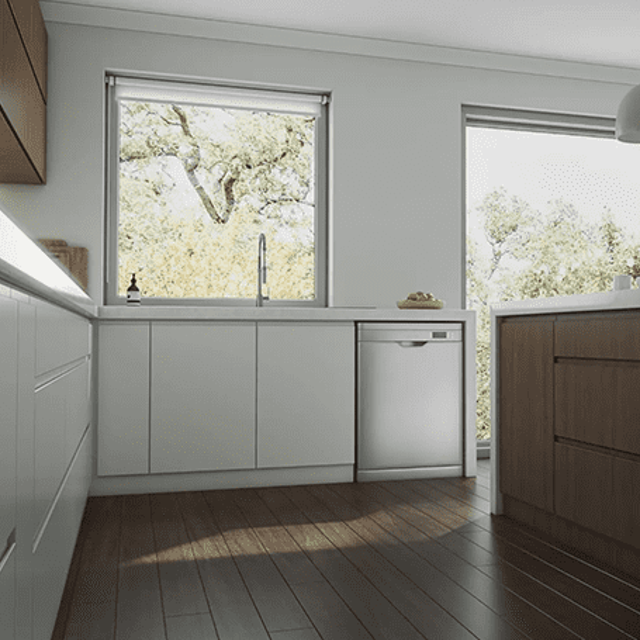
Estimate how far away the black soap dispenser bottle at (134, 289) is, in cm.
459.0
